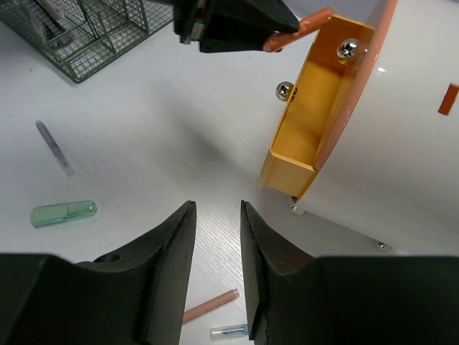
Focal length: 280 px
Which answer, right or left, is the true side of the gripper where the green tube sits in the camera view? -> left
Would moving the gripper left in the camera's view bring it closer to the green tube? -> yes
